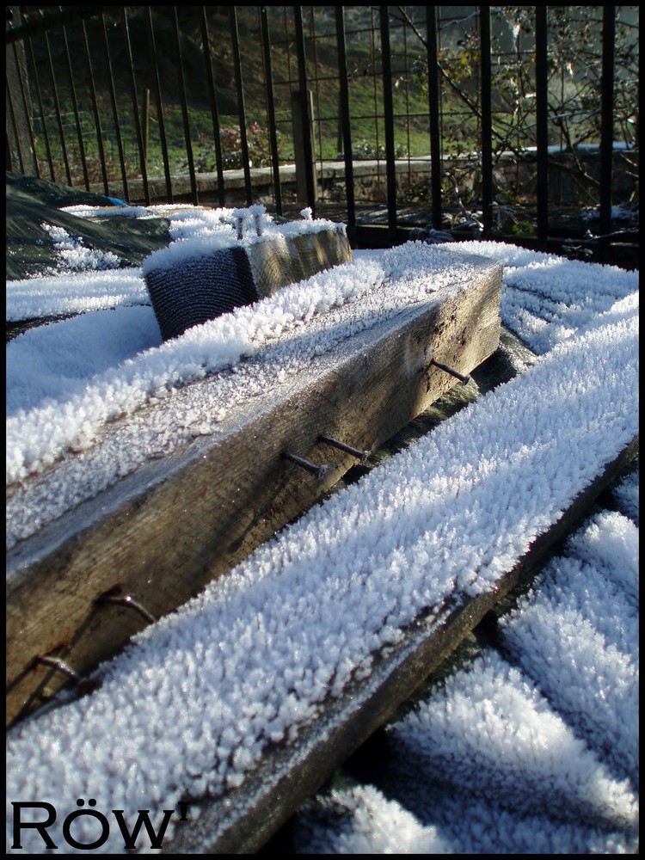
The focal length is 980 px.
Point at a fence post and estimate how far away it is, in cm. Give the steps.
Location: (542, 121)
Endpoints: (540, 6), (543, 250)
Apparent size = √((543 − 540)² + (250 − 6)²) = 244 px
Real size ≈ 56.9 cm
Distance from the camera = focal length × real size / apparent size = 980 × 56.9 / 244 = 228.5 cm
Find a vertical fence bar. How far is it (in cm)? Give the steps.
Location: (389, 121)
Endpoints: (383, 6), (394, 242)
Apparent size = √((394 − 383)² + (242 − 6)²) = 236 px
Real size ≈ 61.0 cm
Distance from the camera = focal length × real size / apparent size = 980 × 61.0 / 236 = 253.3 cm
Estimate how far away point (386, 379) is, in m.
1.441
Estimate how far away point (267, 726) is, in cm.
105.5
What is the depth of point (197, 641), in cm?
113.2
